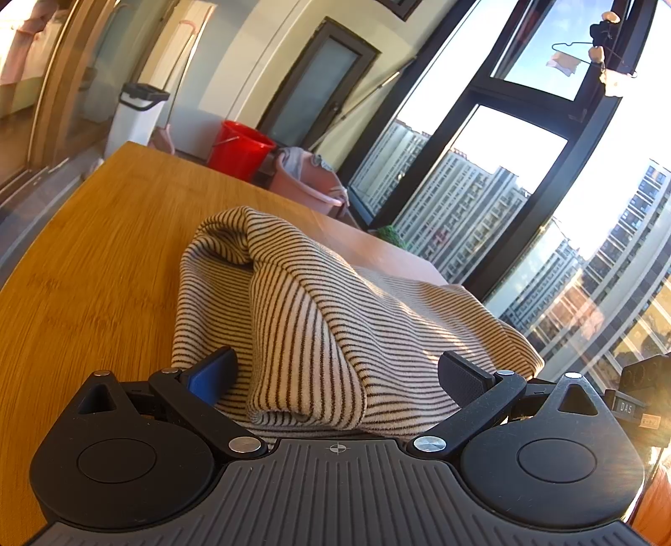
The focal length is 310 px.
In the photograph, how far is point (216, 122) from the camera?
161.0 centimetres

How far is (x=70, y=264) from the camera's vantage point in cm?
13.2

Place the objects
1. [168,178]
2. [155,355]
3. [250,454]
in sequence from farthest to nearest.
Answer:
1. [168,178]
2. [155,355]
3. [250,454]

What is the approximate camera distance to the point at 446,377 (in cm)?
12.3

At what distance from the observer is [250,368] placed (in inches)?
5.59

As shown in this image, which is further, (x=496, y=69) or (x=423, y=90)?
(x=423, y=90)

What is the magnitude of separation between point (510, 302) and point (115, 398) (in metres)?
1.10

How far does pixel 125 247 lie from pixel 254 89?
5.947 feet

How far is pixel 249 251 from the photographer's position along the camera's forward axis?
0.18 meters

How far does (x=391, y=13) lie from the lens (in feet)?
4.67

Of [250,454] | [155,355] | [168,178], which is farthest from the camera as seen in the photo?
[168,178]

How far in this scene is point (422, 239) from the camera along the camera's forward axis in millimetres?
1373

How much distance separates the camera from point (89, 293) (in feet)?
0.42

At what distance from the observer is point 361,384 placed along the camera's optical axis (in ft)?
0.40

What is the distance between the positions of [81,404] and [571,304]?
1076 millimetres

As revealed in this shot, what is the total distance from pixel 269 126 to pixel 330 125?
39.0 cm

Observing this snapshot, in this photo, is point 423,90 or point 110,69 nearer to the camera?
point 110,69

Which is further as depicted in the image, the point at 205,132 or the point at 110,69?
the point at 205,132

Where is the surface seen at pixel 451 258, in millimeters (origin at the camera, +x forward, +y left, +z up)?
(1201, -465, 76)

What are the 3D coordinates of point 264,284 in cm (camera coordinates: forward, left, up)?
(16.1, 3.7, -0.4)

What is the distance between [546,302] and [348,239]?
0.81 m

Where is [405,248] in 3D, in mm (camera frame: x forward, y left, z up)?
(1377, -315, 127)

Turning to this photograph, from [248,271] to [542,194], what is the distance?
991mm
